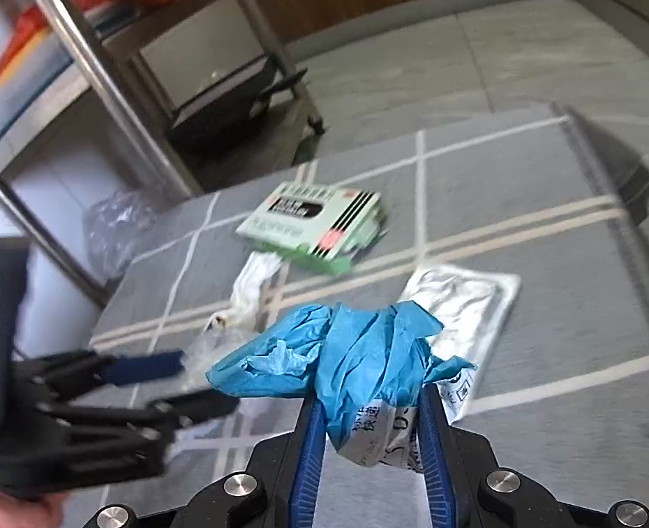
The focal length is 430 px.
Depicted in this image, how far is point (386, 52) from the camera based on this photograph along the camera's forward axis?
4.323ft

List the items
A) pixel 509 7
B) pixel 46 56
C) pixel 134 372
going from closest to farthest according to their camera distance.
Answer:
pixel 134 372, pixel 46 56, pixel 509 7

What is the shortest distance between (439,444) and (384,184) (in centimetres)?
30.2

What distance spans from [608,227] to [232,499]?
0.860 feet

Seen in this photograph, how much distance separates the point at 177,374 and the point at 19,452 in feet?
0.472

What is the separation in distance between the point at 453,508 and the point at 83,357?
0.239m

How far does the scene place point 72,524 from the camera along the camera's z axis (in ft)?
0.844

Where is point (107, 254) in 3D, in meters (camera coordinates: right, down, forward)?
(-0.418, -0.024, 0.748)

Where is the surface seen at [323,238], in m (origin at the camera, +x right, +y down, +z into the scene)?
(-0.001, -0.019, 0.324)

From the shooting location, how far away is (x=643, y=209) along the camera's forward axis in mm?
402

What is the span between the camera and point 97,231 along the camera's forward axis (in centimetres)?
73.5

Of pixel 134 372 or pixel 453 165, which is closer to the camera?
pixel 134 372

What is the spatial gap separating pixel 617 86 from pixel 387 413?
36.78 inches

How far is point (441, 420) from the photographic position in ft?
0.307

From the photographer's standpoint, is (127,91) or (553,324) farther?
(127,91)

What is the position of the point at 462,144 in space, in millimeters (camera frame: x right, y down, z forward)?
(120, -108, 359)

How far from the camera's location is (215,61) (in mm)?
1268

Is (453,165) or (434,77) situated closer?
(453,165)

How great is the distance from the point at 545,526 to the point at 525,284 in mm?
200

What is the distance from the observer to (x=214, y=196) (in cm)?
50.0

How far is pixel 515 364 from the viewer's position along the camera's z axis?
0.667ft

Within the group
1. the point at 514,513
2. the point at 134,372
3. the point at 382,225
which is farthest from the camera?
the point at 382,225

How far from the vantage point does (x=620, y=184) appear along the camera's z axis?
35.6 centimetres
